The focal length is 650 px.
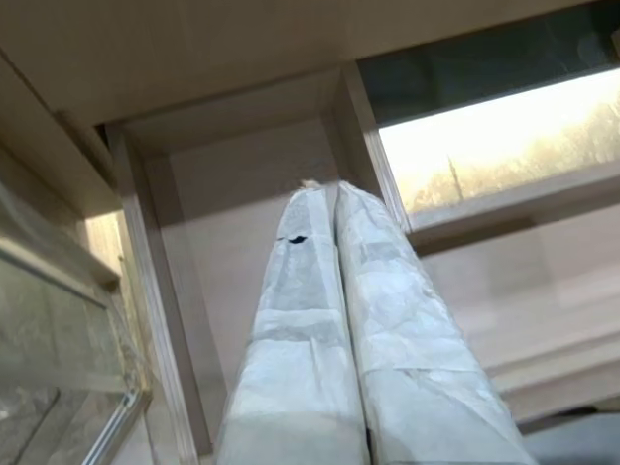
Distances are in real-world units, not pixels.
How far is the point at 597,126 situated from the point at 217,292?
1.791 ft

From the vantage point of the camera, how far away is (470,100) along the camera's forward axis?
0.873m

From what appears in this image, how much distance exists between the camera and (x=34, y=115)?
1.803 feet

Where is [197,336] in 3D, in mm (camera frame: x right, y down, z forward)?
(-133, 123, 739)

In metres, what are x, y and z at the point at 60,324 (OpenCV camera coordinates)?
(-0.290, 0.107, 0.715)

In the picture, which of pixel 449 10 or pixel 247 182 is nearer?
pixel 449 10

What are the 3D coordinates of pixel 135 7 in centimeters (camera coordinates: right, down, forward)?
(-12.7, -16.3, 45.3)

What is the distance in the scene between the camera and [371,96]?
2.826ft

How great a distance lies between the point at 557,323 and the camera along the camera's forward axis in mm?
770

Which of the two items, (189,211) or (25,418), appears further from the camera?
(25,418)

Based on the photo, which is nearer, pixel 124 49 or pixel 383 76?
pixel 124 49

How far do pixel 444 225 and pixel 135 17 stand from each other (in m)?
0.389

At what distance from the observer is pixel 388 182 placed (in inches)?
26.72

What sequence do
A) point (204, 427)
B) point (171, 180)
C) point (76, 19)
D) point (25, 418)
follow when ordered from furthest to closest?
1. point (25, 418)
2. point (171, 180)
3. point (204, 427)
4. point (76, 19)

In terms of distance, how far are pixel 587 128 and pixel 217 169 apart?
0.492 m

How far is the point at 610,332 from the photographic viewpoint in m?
0.768

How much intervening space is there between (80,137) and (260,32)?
24.1 centimetres

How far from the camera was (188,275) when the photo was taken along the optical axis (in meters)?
0.757

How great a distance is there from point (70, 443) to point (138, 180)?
46.1 centimetres

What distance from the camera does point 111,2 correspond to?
0.440 meters

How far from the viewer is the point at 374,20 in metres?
0.584

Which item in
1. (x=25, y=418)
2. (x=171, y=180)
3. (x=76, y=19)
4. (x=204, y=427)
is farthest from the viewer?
(x=25, y=418)

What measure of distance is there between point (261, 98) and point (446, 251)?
0.290 metres
